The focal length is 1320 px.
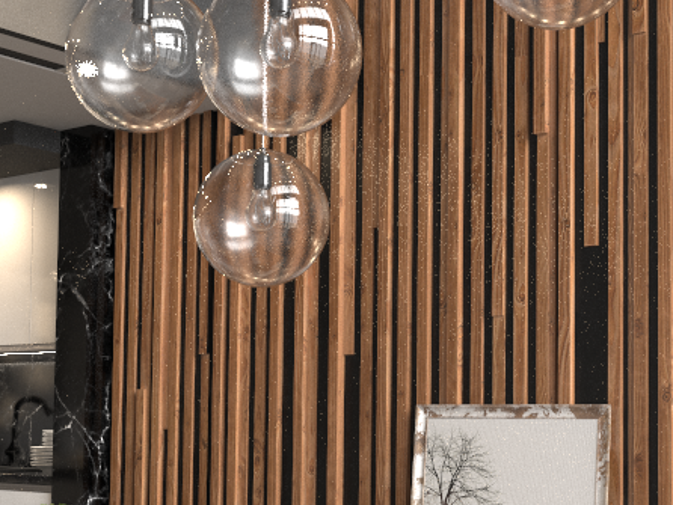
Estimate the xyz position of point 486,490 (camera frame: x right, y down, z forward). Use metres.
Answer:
(0.49, 0.79, 4.32)

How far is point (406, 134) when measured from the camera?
4.75 meters

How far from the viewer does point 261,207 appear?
86.4 inches

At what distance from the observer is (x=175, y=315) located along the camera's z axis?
17.6 ft

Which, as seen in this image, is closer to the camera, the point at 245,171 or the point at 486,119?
the point at 245,171

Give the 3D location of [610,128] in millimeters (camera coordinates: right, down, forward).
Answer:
(864, -387, 4259)

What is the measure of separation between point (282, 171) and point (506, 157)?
7.79ft

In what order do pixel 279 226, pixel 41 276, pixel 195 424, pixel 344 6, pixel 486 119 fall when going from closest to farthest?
pixel 344 6 → pixel 279 226 → pixel 486 119 → pixel 195 424 → pixel 41 276

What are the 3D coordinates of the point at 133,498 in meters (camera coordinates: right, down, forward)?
(-0.85, 1.03, 5.42)

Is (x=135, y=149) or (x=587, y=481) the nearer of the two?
(x=587, y=481)

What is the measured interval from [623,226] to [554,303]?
1.09ft

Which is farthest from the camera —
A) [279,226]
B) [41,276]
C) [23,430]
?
[23,430]

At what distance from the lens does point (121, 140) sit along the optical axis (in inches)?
223

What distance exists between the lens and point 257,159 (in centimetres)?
224

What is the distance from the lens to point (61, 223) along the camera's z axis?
224 inches

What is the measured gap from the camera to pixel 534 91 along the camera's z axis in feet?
14.5

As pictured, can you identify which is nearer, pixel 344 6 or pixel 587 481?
pixel 344 6

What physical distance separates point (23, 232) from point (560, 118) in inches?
112

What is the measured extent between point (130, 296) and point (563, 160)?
2.07 metres

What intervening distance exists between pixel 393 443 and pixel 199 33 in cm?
296

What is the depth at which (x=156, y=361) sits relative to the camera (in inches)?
212

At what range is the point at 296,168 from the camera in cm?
225

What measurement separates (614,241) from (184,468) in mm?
2022
